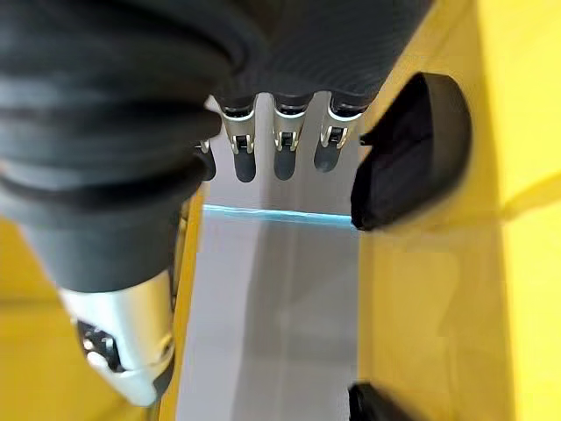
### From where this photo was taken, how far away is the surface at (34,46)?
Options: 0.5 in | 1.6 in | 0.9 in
1.6 in

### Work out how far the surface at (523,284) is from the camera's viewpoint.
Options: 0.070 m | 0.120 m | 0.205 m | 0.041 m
0.120 m

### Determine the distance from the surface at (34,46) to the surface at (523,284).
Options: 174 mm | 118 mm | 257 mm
174 mm

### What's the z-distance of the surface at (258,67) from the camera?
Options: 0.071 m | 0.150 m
0.071 m

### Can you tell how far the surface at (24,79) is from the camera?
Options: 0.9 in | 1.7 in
1.7 in

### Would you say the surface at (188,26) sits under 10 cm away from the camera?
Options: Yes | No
Yes

